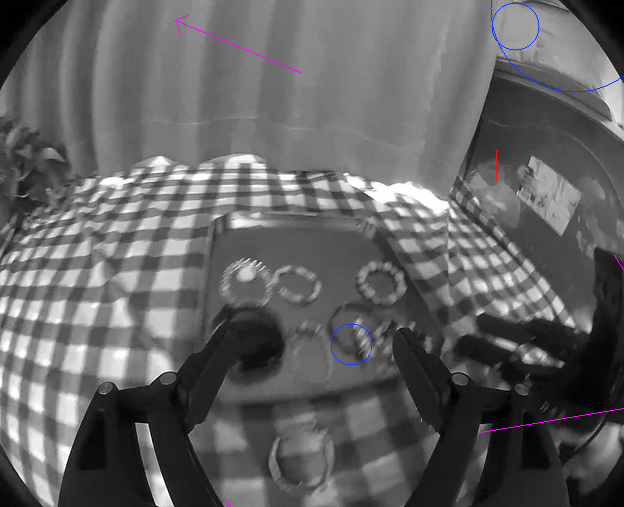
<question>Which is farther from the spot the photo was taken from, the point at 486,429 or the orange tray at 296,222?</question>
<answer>the orange tray at 296,222</answer>
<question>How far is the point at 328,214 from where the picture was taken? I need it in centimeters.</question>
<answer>37.2 cm</answer>
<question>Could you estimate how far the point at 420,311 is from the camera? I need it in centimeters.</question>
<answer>26.9 cm</answer>
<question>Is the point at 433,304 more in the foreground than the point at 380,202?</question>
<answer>yes</answer>
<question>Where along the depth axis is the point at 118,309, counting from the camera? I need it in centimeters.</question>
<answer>19.3 cm</answer>
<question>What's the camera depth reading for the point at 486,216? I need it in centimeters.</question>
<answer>48.4 cm</answer>
